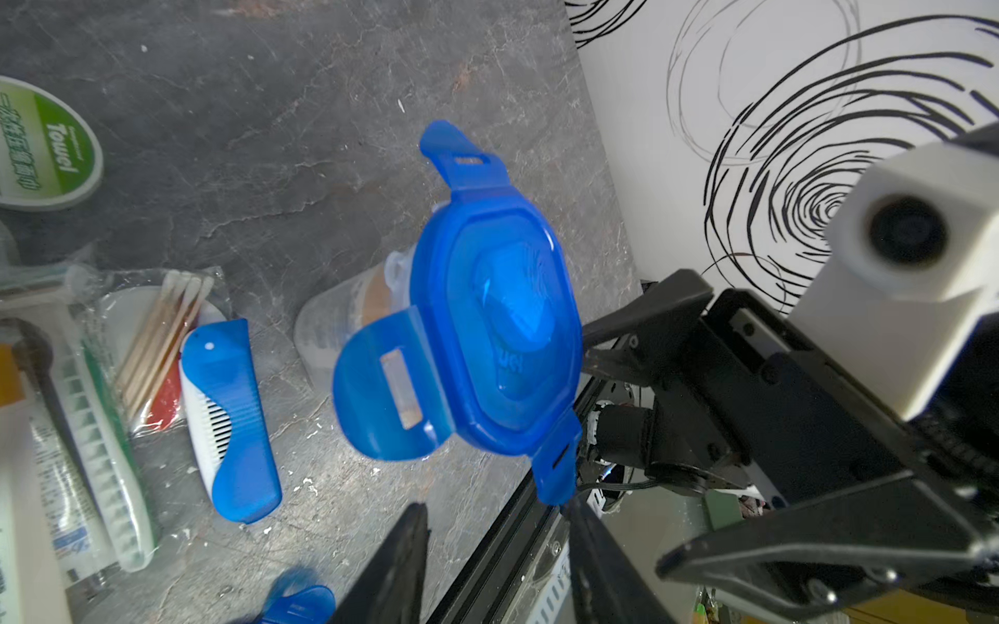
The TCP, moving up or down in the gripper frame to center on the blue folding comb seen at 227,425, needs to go 0.04 m down.
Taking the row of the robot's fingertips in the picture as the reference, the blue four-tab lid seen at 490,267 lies above it.
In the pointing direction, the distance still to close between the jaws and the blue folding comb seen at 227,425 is 0.07 m.
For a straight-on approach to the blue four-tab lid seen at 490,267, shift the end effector 0.00 m left and 0.05 m up.
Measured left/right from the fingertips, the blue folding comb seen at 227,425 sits 0.13 m left.
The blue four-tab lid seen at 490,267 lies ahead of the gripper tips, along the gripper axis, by 0.04 m.
